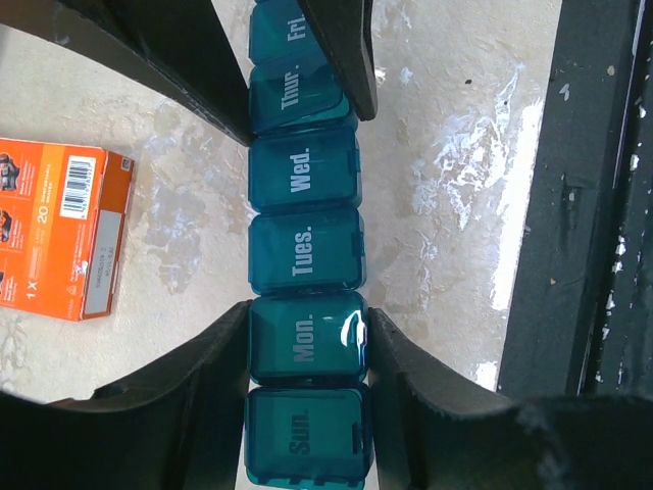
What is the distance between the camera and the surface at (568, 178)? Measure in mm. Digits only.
199
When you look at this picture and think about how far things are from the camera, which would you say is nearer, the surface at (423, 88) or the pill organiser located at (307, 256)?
pill organiser located at (307, 256)
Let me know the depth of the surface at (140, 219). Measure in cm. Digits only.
24.1
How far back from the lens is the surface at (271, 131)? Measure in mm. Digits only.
143
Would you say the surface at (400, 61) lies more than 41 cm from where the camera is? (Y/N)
N
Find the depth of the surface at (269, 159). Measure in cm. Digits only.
14.2
